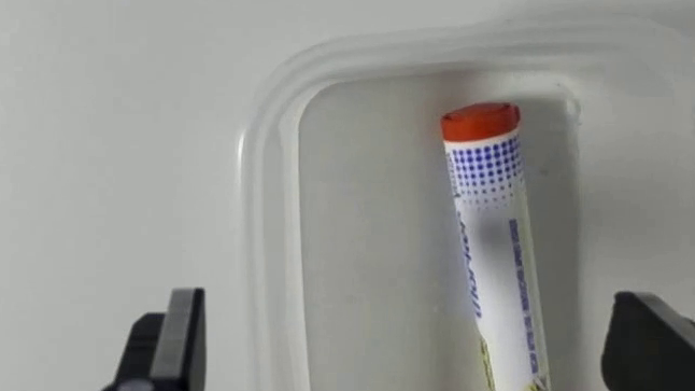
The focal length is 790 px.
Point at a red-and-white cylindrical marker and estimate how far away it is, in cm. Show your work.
Position in the image: (480, 127)
Opposite edges: (471, 296), (537, 289)
Size in the image = √((537 − 471)² + (296 − 289)²) = 66 px
Actual size ≈ 1.8 cm
Distance from the camera = focal length × actual size / size in the image = 790 × 1.8 / 66 = 21.5 cm
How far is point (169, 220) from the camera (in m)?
0.239
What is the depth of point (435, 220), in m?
0.238
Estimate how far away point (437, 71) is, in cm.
22.6
